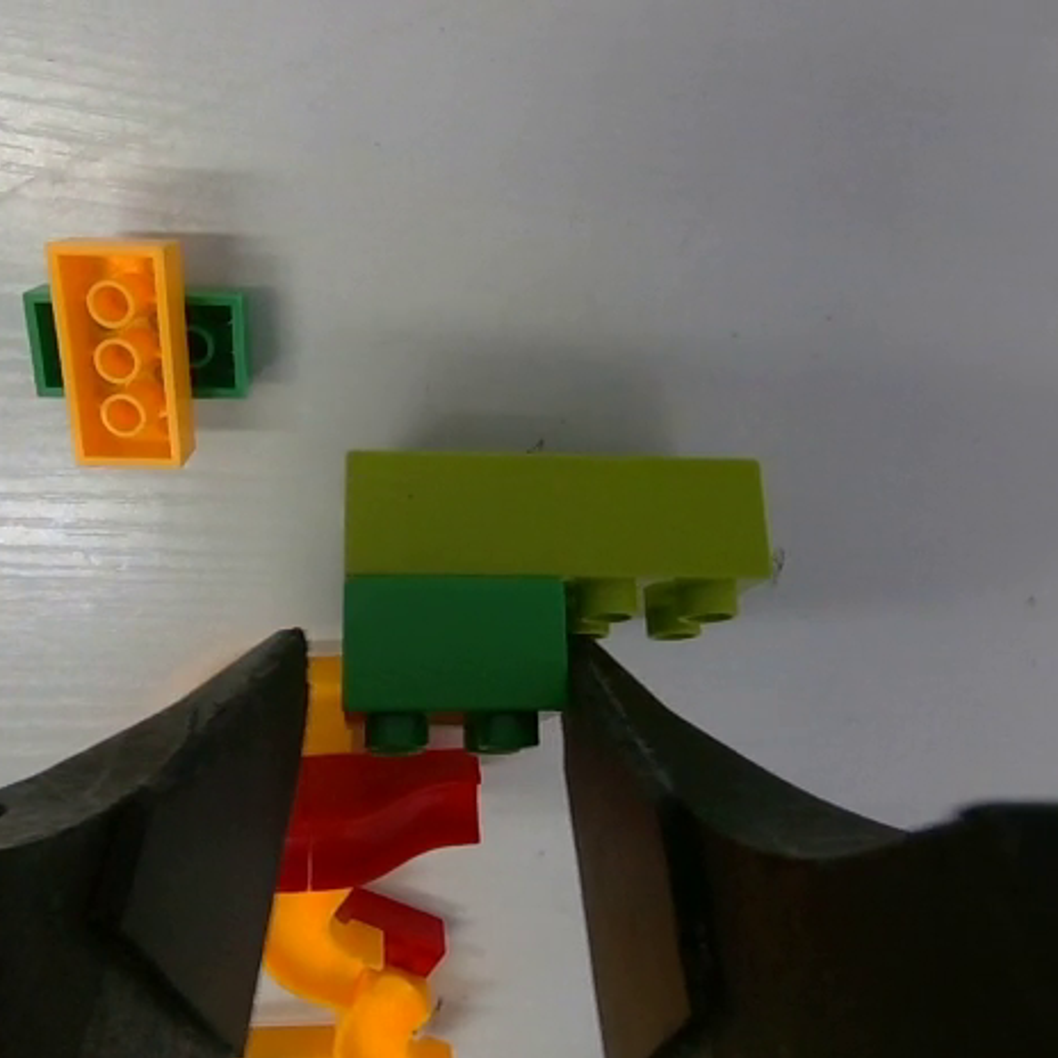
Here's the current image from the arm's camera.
Query: From the camera's spot, on which side of the lime green brick at [427, 511] should I tell someone to look for the dark green lego at [220, 352], right or left?
Result: left
Query: Along the image's horizontal, which way should someone push the dark green lego at [220, 352] to move it toward the lime green brick at [427, 511], left or right?
Result: right
